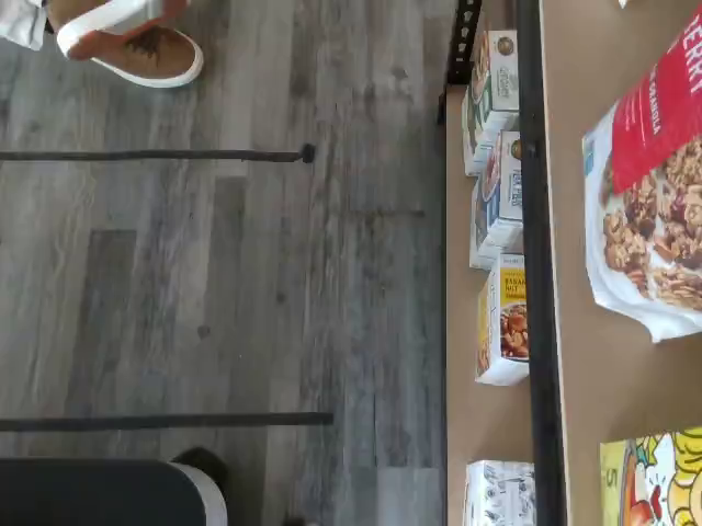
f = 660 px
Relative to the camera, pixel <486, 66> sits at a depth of 34.1 inches.
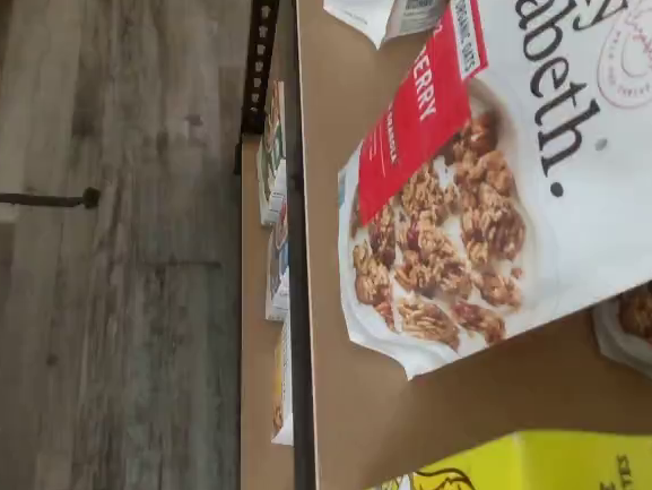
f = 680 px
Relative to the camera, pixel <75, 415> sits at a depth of 38.7 inches.
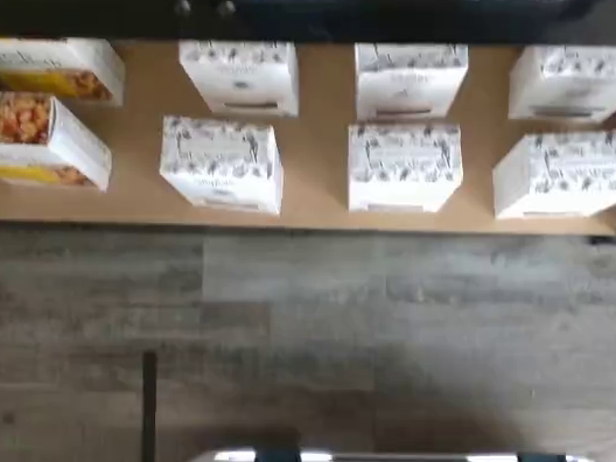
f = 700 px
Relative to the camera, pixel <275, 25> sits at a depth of 13.7 inches.
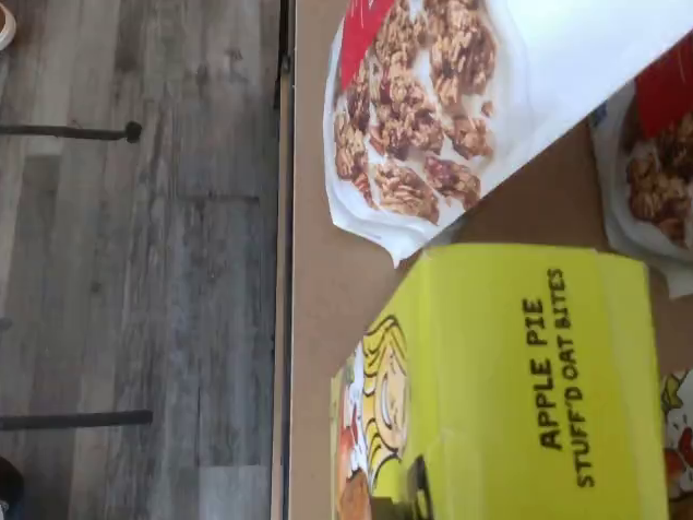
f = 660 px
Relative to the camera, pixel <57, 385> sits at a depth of 37.6 inches.
